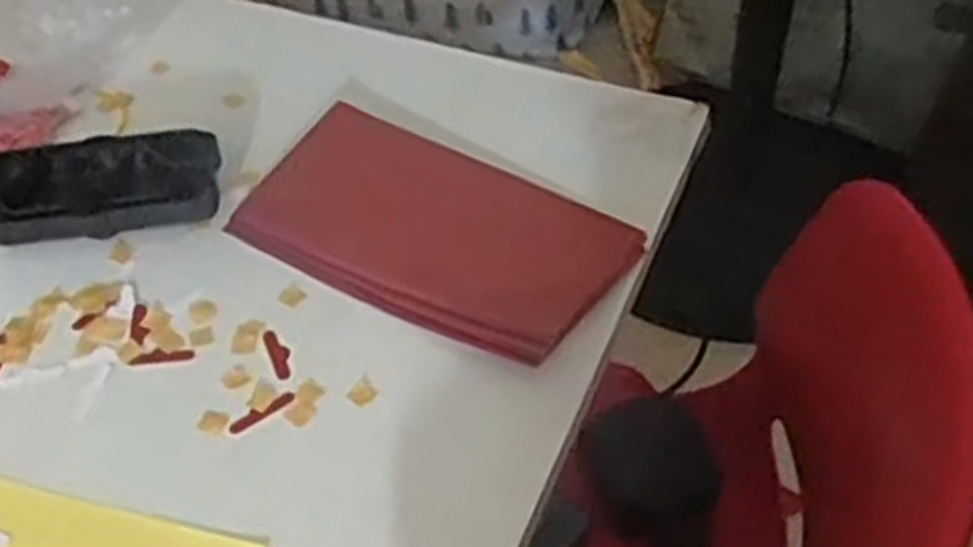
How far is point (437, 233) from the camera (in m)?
0.479
